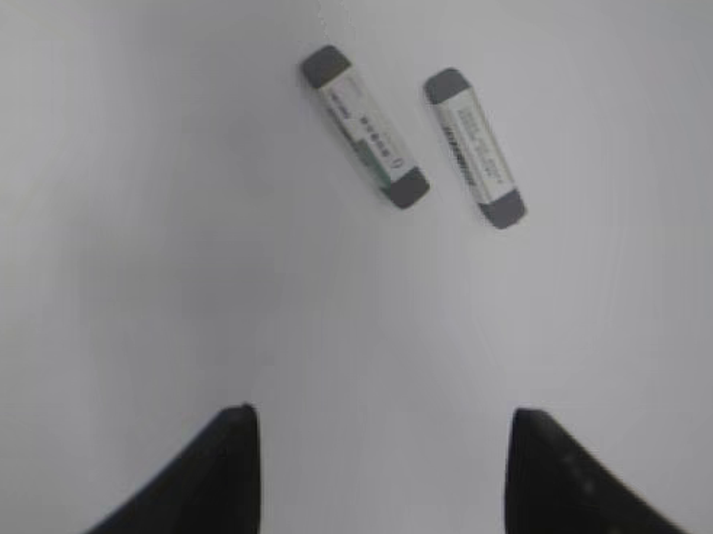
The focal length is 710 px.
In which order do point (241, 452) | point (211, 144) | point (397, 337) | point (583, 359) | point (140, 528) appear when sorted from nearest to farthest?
point (140, 528)
point (241, 452)
point (211, 144)
point (397, 337)
point (583, 359)

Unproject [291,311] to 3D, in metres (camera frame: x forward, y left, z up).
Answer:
(0.276, 0.025, -0.017)

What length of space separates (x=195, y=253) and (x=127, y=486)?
0.301 feet

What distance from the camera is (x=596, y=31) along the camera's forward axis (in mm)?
294

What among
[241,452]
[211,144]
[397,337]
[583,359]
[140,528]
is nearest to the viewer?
[140,528]

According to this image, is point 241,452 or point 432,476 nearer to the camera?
point 241,452

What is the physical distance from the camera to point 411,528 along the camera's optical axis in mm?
313

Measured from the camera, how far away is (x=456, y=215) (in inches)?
11.44

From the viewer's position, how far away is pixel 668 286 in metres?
0.331

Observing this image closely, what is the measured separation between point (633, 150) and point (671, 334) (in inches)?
3.59

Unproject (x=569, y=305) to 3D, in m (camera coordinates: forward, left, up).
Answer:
(0.316, -0.095, -0.017)

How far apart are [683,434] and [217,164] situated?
0.259 metres

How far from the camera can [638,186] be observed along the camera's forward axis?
315 millimetres

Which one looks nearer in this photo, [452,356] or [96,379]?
[96,379]

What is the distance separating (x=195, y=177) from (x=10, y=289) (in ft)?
0.235

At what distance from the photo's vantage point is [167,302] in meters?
0.261

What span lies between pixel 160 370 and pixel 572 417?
0.610 feet

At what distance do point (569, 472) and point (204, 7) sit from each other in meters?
0.208

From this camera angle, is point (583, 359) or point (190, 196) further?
point (583, 359)

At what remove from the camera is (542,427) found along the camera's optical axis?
10.8cm

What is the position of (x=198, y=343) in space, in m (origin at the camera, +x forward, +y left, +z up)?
(0.267, 0.059, -0.028)

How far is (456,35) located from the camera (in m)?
0.276

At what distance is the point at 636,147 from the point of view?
0.311 meters
